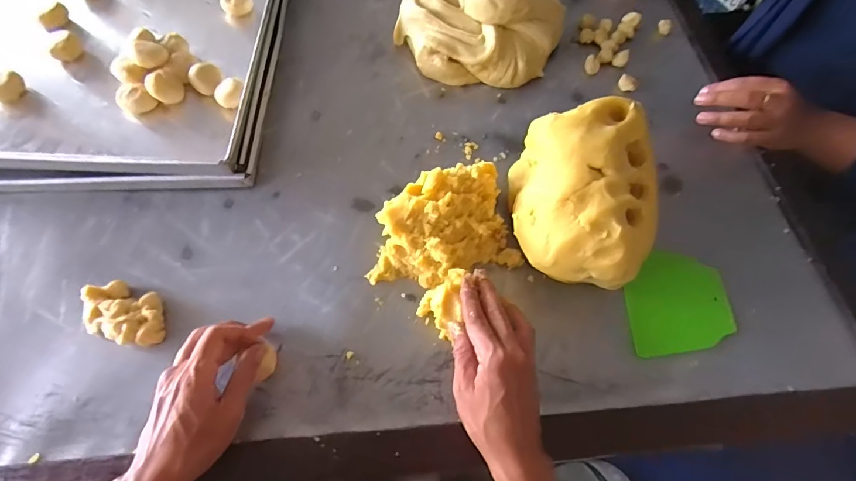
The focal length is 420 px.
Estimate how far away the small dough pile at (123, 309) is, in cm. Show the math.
Endpoints: (82, 313), (164, 313)
Actual size: about 8.2 cm
Size in pixels = 164 - 82 = 82 px
Depth = focal length * actual size / size in pixels = 420 * 8.2 / 82 = 42.0 cm
